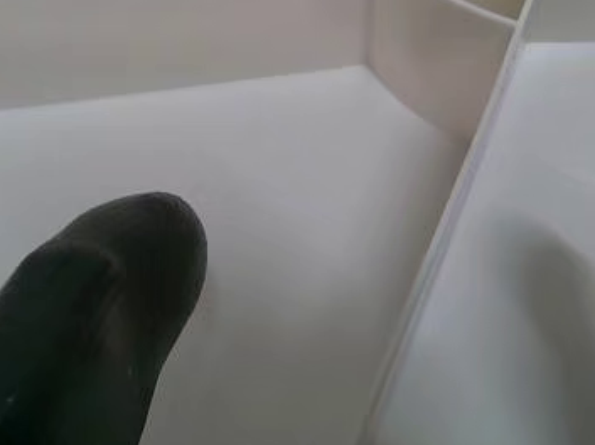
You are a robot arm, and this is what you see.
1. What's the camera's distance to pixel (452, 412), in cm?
Seen from the camera, pixel (452, 412) lies at a depth of 11 centimetres.
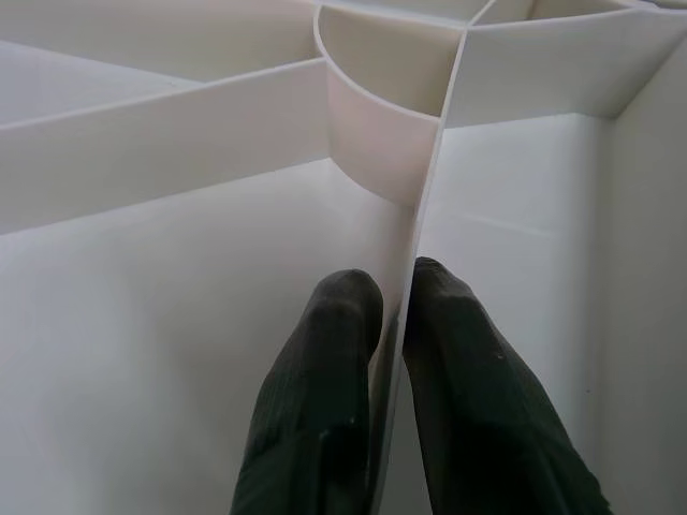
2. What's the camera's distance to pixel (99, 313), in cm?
Seen from the camera, pixel (99, 313) lies at a depth of 12 centimetres.
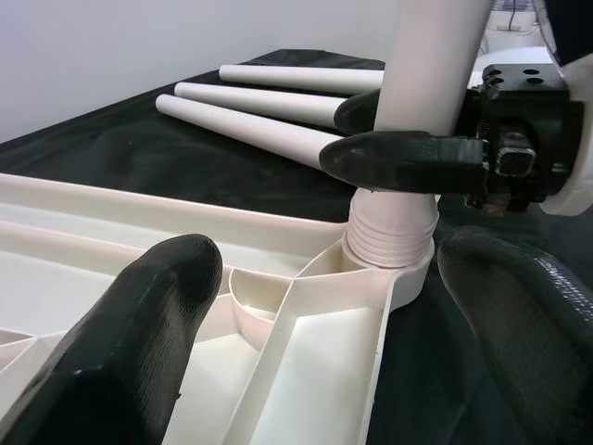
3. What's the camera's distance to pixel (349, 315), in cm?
Seen from the camera, pixel (349, 315) lies at a depth of 21 centimetres.
